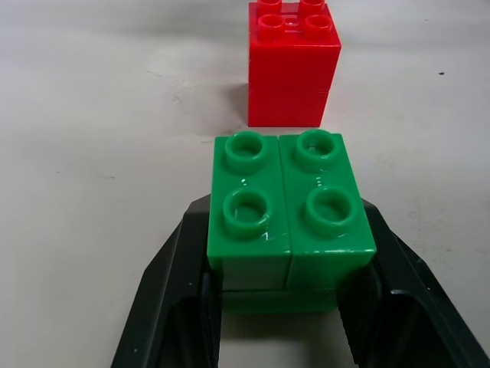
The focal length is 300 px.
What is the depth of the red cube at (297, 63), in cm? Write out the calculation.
Real size ~ 3.2 cm
Opposite edges: (248, 63), (337, 63)
Size in pixels = 337 - 248 = 89 px
Depth = focal length * real size / size in pixels = 300 * 3.2 / 89 = 10.8 cm
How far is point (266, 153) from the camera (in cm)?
7.4
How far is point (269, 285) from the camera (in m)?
0.072
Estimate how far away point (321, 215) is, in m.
0.068
